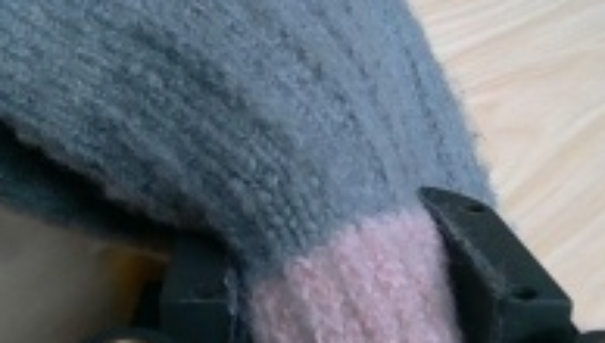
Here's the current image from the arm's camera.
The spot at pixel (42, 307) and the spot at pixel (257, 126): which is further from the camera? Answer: The spot at pixel (42, 307).
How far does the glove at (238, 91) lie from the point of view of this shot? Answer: Around 0.089 m.
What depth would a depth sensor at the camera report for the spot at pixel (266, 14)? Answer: Around 0.096 m.
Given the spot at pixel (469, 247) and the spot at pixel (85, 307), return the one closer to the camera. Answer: The spot at pixel (469, 247).
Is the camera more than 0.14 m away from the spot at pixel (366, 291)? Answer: No.
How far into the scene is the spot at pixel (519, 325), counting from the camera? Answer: Around 0.077 m.
